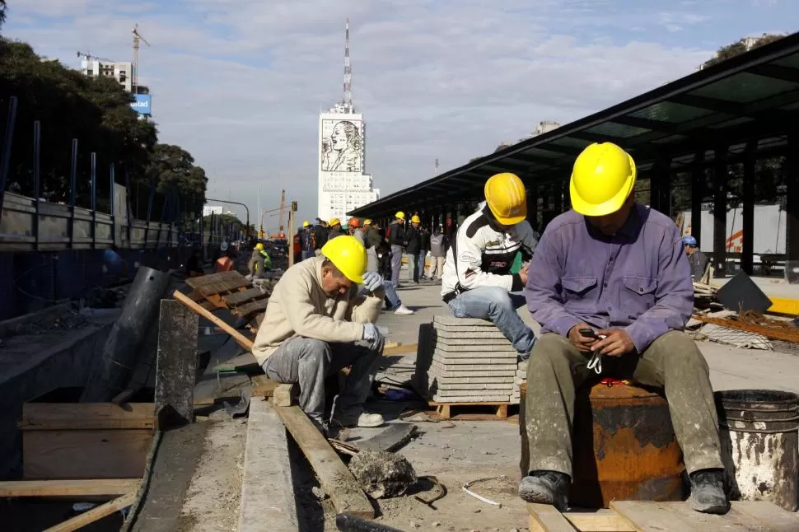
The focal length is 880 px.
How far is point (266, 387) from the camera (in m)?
6.78
